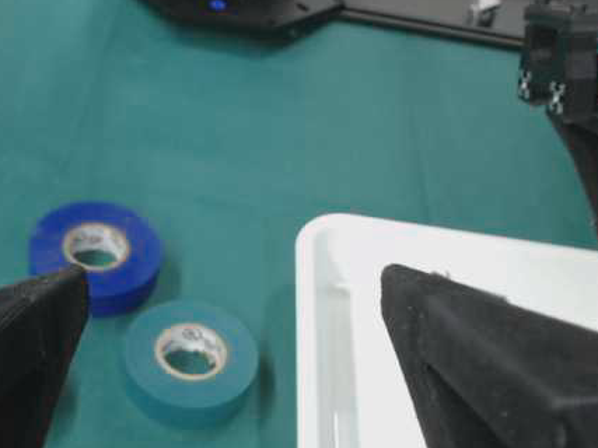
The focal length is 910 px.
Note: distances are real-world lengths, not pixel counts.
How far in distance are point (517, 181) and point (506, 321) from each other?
1.803ft

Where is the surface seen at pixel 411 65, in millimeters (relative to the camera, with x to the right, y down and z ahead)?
(89, -127, 732)

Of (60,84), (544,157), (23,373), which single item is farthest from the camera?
(544,157)

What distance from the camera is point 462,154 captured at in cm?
65.8

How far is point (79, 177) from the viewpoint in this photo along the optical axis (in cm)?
55.5

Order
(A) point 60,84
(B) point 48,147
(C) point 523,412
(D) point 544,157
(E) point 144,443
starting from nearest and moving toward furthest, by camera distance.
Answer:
(C) point 523,412, (E) point 144,443, (B) point 48,147, (A) point 60,84, (D) point 544,157

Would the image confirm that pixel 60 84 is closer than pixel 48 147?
No

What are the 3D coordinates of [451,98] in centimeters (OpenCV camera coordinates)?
(11.7, -9.6, 70.8)

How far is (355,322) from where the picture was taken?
1.687ft

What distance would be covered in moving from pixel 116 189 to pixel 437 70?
0.999ft

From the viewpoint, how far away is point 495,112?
708mm

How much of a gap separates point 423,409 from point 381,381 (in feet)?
1.177

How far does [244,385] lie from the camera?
0.444 m

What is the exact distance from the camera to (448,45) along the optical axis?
0.768m

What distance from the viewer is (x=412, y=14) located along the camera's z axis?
30.73 inches

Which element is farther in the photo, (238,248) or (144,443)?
(238,248)

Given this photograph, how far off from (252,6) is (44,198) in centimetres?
25.5

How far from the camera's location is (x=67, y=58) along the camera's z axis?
0.643 meters

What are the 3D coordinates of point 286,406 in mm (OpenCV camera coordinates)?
(-6, 94, 464)

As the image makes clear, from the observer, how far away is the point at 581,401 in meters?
0.089

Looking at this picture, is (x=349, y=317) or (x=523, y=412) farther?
(x=349, y=317)

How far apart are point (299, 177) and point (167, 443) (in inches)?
8.85

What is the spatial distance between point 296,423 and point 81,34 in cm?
35.7
